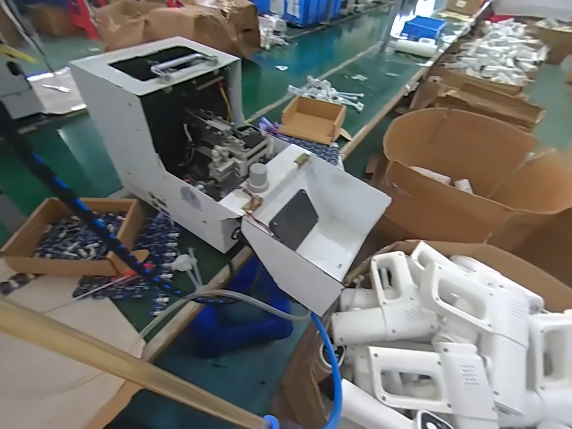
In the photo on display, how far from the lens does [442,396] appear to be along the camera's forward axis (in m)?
0.437

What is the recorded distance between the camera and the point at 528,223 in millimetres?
796

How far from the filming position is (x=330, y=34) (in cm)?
191.6

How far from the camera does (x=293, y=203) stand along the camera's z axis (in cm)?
50.7

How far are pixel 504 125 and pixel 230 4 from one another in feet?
4.098

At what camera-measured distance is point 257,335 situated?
42.79 inches

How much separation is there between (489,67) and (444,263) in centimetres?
241.5

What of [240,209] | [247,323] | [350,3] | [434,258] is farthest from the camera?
[350,3]

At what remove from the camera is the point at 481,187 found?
1.326 metres

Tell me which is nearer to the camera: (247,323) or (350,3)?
(247,323)

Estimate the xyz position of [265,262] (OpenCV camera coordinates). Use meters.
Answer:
(-0.034, 0.080, 0.450)

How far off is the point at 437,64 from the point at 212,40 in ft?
6.628

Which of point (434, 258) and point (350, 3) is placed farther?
point (350, 3)

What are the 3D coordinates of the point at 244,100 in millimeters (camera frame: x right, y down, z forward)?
(-204, -566, 1339)

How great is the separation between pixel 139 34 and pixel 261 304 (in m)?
1.294

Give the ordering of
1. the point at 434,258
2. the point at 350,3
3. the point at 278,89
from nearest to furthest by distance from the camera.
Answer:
the point at 434,258 < the point at 278,89 < the point at 350,3

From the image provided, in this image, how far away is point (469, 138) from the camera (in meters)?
1.263

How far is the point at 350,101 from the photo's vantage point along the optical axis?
39.60 inches

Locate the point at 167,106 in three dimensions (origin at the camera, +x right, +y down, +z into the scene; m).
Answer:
(-0.193, -0.176, 0.440)

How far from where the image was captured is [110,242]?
0.300m

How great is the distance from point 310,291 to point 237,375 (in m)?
0.778

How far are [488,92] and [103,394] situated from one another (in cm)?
217.6
